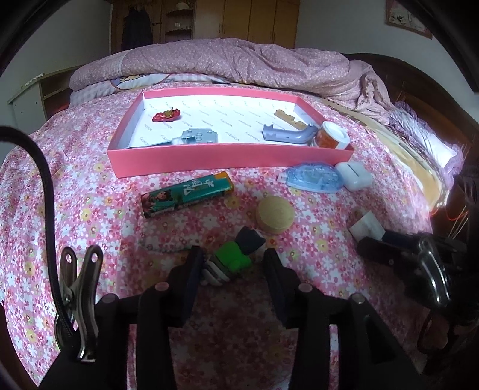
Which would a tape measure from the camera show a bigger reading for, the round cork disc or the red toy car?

the red toy car

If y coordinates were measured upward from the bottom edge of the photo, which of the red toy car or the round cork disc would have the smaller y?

the round cork disc

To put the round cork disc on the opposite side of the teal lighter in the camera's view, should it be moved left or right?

left

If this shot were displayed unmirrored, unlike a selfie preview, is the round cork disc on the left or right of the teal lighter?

right

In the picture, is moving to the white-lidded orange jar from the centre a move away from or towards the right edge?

towards

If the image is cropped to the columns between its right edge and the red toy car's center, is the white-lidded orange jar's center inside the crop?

yes

